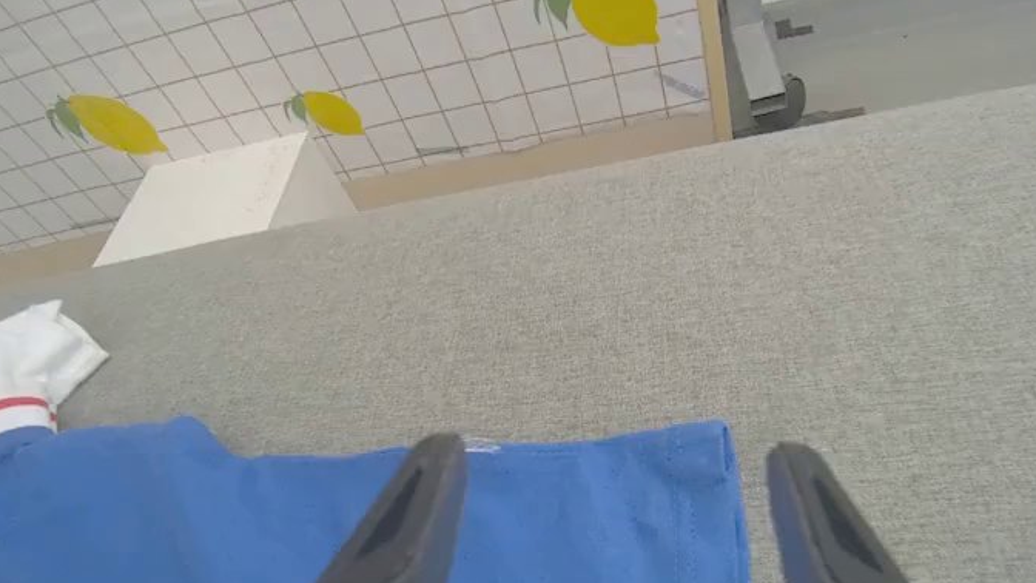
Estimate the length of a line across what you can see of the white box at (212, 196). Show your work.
True size ≈ 25.2 cm
Endpoints: (121, 216), (332, 172)
Size in pixels = √((332 − 121)² + (216 − 172)²) = 216 px
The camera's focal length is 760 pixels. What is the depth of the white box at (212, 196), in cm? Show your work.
Depth = focal length × true size ÷ size in pixels = 760 × 25.2 ÷ 216 = 88.7 cm
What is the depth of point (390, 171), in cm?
93.3
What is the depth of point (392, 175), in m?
0.937
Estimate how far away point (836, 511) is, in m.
0.093
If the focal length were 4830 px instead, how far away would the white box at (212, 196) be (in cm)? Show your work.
Depth = focal length × true size ÷ size in pixels = 4830 × 25.2 ÷ 216 = 563.5 cm
